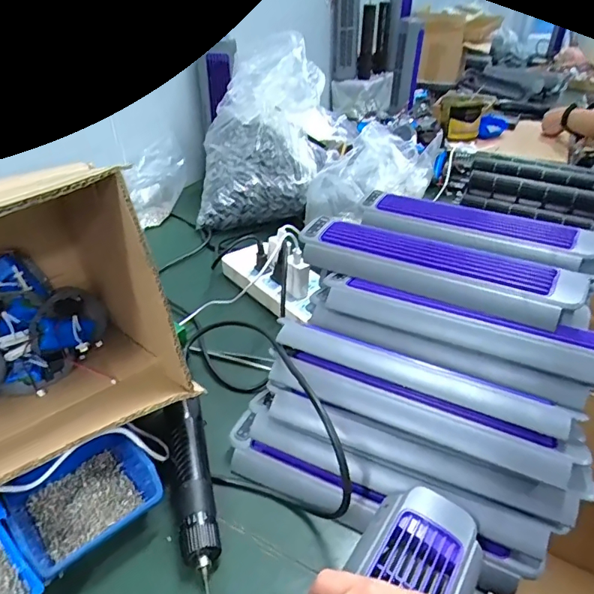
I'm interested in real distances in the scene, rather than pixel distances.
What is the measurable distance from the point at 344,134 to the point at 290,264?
0.68 m

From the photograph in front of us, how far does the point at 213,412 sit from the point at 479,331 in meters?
0.32

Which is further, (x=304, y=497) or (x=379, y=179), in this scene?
(x=379, y=179)

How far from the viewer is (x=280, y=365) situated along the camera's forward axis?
46.2 centimetres

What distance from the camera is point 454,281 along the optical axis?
45.1cm

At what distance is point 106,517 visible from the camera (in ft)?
1.38

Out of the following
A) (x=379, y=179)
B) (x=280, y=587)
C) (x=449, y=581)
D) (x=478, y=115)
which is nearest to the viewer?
(x=449, y=581)

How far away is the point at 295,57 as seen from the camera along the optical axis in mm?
780

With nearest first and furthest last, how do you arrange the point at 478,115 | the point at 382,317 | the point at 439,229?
the point at 382,317 < the point at 439,229 < the point at 478,115

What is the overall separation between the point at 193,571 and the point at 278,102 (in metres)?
0.73

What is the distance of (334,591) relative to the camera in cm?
30.0

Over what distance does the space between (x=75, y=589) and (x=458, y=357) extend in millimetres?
392

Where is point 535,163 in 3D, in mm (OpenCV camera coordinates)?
(423, -236, 822)

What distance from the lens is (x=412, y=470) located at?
16.38 inches

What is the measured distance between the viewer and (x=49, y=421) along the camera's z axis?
18.51 inches

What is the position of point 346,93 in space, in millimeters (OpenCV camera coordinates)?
(167, -683, 1558)

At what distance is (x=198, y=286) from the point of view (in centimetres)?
78.5

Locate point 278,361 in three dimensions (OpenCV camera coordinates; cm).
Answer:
(-1.8, 6.4, 46.6)

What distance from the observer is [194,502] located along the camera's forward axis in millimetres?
412

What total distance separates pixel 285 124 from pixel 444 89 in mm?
1106

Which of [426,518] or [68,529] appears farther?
[68,529]

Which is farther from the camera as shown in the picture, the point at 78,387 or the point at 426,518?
the point at 78,387

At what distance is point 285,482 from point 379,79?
153.1cm
